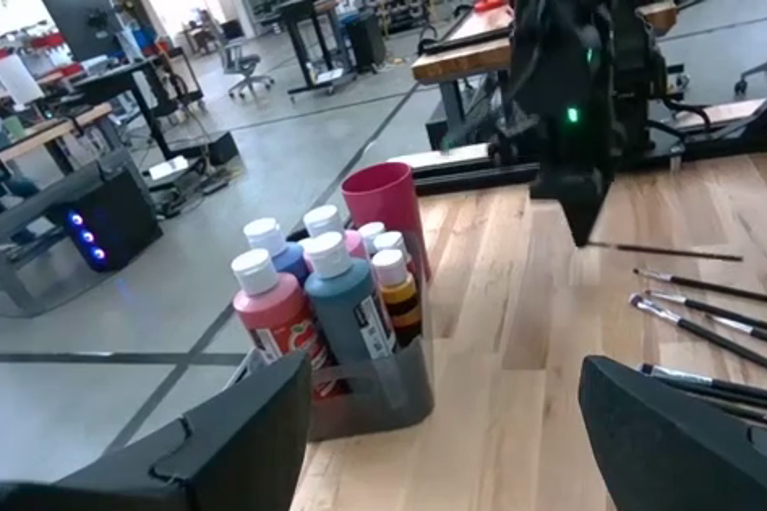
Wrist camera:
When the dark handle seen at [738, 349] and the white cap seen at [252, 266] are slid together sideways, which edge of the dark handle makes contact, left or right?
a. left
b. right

a. left

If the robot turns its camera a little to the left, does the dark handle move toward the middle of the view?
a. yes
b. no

b. no

